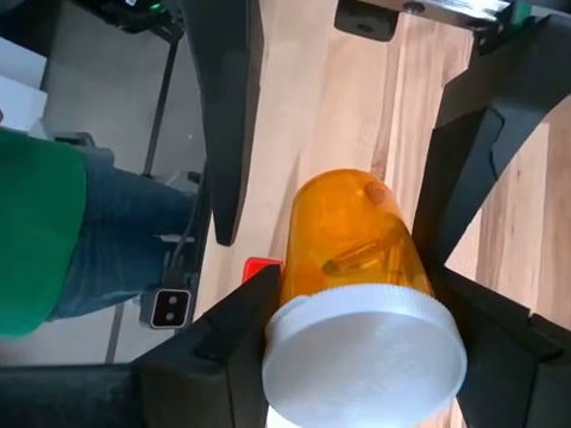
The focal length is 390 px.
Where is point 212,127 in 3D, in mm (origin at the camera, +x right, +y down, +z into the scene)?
(-17, -20, 94)

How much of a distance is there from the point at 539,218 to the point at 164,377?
285mm

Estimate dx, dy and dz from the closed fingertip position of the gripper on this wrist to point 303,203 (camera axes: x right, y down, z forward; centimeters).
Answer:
(-1.5, -2.2, 0.5)

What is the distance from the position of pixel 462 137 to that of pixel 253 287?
64mm

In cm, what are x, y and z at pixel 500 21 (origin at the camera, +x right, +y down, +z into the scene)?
(5.1, -4.6, 8.7)

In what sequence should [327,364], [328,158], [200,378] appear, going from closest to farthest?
[200,378], [327,364], [328,158]

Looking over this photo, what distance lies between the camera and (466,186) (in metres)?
0.092

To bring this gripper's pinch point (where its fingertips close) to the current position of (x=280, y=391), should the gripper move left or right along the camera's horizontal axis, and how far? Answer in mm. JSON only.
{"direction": "left", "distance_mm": 22}

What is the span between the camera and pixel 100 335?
5.198 feet

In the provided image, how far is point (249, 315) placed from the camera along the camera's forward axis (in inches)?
3.00

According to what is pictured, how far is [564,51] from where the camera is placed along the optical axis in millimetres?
80

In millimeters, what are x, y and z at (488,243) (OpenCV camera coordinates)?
(150, 22, 272)

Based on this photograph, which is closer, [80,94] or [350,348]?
[350,348]

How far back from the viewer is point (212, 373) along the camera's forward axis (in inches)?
2.23

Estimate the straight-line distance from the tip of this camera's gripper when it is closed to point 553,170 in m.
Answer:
0.226

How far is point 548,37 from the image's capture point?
79 mm

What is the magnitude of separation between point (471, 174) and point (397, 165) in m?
0.236

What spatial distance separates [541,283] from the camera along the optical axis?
0.815 ft

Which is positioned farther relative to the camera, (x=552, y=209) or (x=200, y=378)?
(x=552, y=209)

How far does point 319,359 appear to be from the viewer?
0.074 meters

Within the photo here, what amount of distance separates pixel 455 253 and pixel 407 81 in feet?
0.498

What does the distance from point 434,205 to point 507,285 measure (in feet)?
0.680

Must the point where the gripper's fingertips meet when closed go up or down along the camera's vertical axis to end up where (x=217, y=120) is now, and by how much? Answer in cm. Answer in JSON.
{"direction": "up", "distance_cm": 4.1}

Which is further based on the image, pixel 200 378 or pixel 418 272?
pixel 418 272

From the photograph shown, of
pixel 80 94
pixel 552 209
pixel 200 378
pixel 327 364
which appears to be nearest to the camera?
pixel 200 378

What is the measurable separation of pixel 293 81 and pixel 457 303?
352 mm

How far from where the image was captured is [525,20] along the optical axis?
0.083 m
